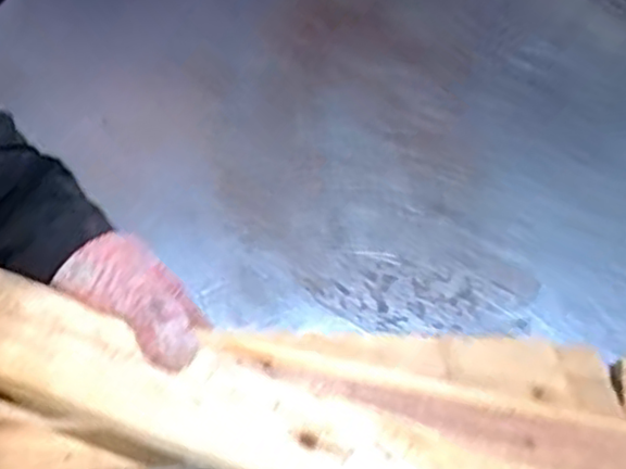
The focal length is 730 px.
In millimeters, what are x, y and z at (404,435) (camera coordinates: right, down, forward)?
(48, 107, 385)

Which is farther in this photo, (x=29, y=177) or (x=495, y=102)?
(x=495, y=102)

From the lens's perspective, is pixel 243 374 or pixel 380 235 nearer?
pixel 243 374

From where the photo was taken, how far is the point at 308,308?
0.507 metres

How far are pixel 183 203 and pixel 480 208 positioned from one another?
22.4cm

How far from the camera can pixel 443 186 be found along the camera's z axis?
564 mm

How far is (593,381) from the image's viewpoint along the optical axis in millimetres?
486

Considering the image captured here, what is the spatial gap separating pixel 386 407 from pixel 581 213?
0.262 metres

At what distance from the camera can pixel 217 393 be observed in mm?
377

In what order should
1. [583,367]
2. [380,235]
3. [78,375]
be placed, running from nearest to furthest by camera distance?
[78,375] < [583,367] < [380,235]

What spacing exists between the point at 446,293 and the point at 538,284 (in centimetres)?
6.8

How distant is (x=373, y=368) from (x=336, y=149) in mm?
204

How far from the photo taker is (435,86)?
60.3cm

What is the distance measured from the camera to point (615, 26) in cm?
70.7

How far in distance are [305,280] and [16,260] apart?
0.670 feet

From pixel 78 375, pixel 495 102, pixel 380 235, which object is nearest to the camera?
pixel 78 375

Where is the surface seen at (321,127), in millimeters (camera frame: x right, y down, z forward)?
(5, -83, 577)

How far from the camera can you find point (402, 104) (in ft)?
1.977

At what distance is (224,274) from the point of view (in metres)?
0.521

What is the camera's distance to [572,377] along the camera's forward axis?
48.4 centimetres

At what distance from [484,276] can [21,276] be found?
0.320 metres

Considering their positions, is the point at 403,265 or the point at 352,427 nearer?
the point at 352,427

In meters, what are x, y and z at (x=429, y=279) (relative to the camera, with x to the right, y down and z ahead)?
(0.083, 0.033, 0.530)
